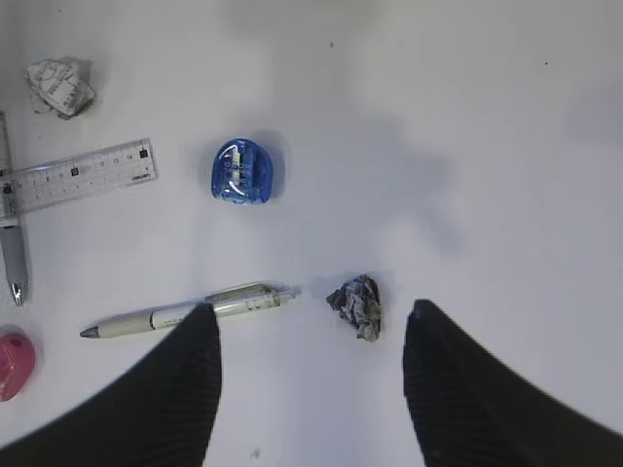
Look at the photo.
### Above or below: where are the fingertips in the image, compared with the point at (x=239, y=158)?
In the image, the fingertips are below the point at (x=239, y=158).

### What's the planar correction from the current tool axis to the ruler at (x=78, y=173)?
It's 15.5 centimeters to the left and 3.8 centimeters down.

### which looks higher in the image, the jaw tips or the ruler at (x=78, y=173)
The ruler at (x=78, y=173) is higher in the image.

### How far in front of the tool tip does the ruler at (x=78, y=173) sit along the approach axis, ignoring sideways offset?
It's 21.9 centimeters.

